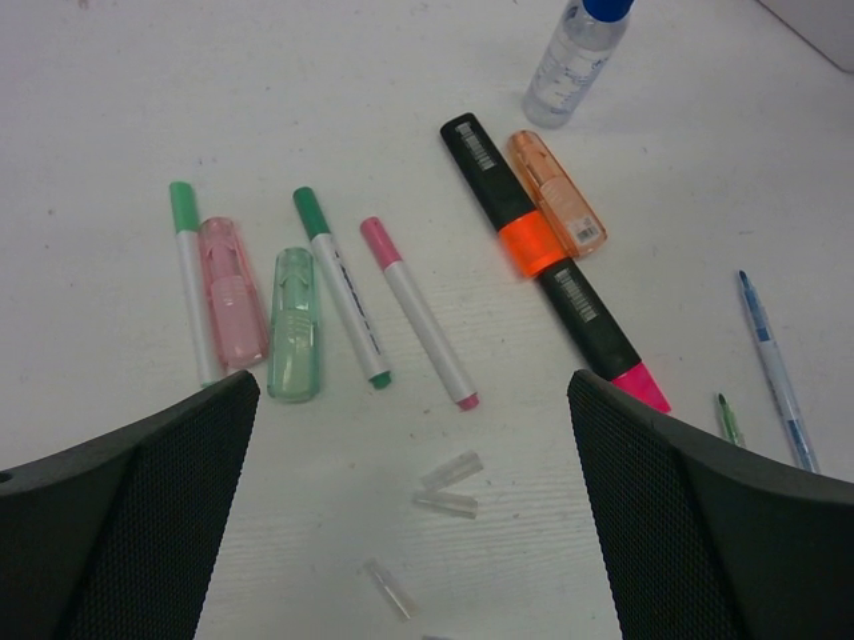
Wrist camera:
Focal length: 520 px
To drag a cursor across this photo from the pink highlighter at (242, 336) to the blue-capped bottle at (591, 27), which way would you move the mouse, right or left?
1) right
2) left

1

If the blue-capped bottle at (591, 27) is to end up where the green highlighter at (295, 359) is now, must it go right or left in the camera view?
1) left
2) right

1

Would the green highlighter at (295, 359) survive a crop that discards everything to the right of the gripper?
1) no
2) yes

2

